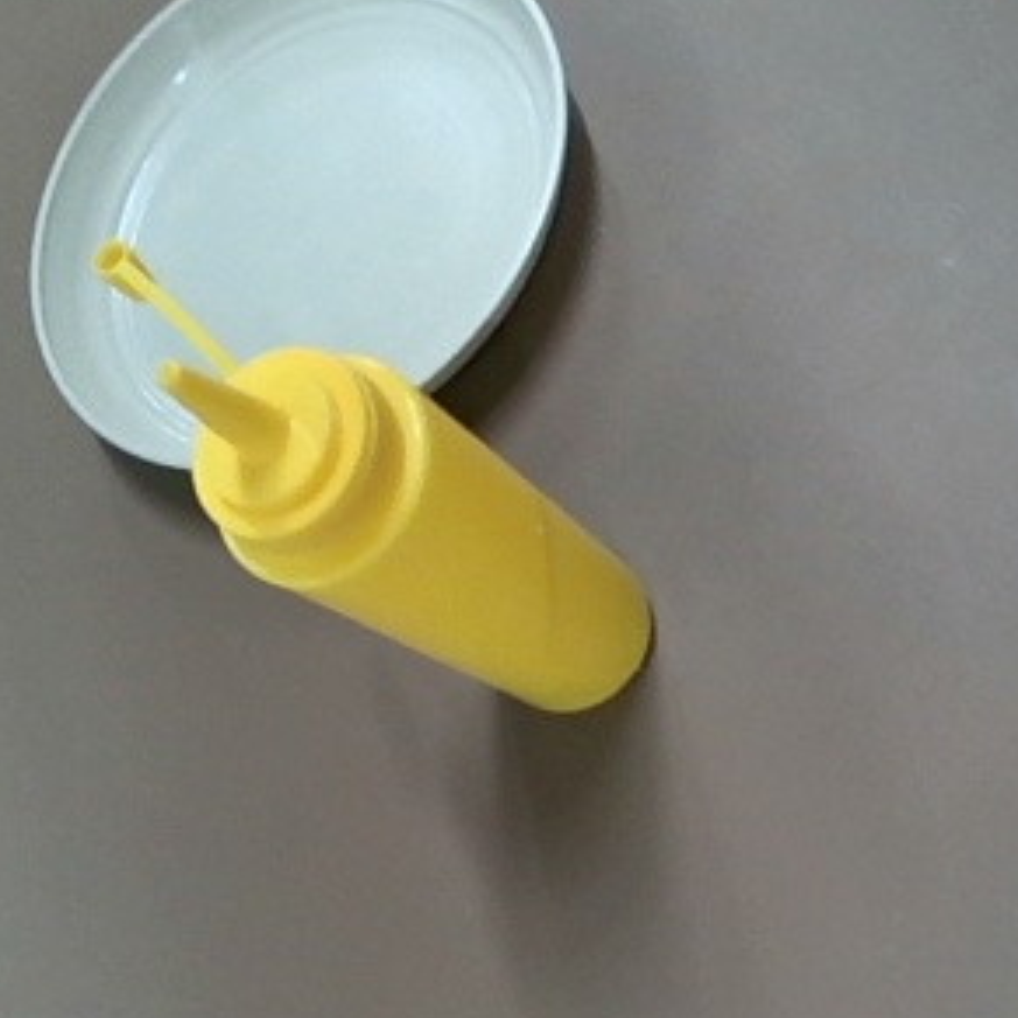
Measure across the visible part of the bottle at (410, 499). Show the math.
Actual span ~ 4.6 cm
Edges: (353, 622), (449, 416)
Span in pixels = sqrt((449 - 353)**2 + (622 - 416)**2) = 227 px
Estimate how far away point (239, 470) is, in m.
0.246
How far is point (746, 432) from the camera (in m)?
0.380
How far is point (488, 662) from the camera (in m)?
0.316
